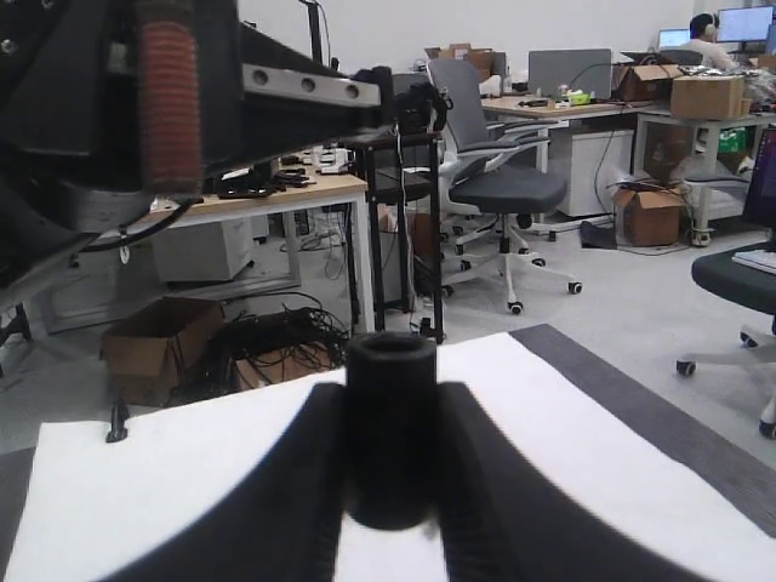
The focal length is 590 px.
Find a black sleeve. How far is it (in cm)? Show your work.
Pixel: (391, 423)
Opposite edges: (391, 331), (391, 530)
Apparent size = 530 − 331 = 199 px
Actual size ≈ 3.5 cm
Depth = focal length × actual size / apparent size = 590 × 3.5 / 199 = 10.4 cm
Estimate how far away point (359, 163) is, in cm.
209.9
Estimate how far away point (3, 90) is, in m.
0.127
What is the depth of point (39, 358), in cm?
251.4
